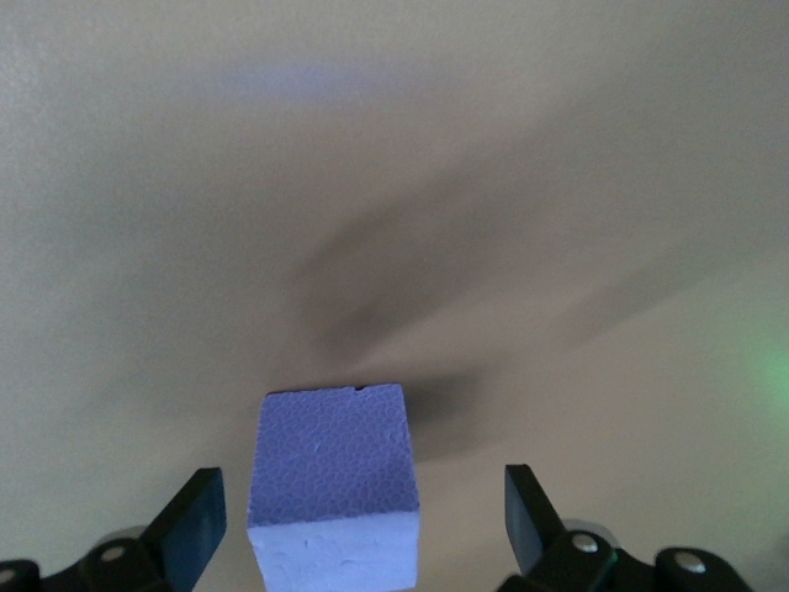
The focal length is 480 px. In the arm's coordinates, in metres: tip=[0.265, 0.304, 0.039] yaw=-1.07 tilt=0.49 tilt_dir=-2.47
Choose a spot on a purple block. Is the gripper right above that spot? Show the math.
Purple block: at (333, 517)
Where the gripper would land: (366, 470)
Error right in the picture ≈ -0.012 m
Error up in the picture ≈ -0.005 m
Picture right, in the arm's axes = (cos(yaw), sin(yaw)) = (cos(-1.07), sin(-1.07)) = (0.480, -0.877)
Picture up, in the arm's axes = (-sin(yaw), cos(yaw)) = (0.877, 0.480)
Move = error right × picture right + error up × picture up = -0.012 × (0.480, -0.877) + (-0.005) × (0.877, 0.480) = (-0.010, 0.008) m
New position = tip + move = (0.265, 0.304) + (-0.010, 0.008) = (0.255, 0.312) m
Length of the move = √((-0.010)² + 0.008²) = 0.013 m
Lined up (within 0.02 m)? 0.013 < 0.02, so yes
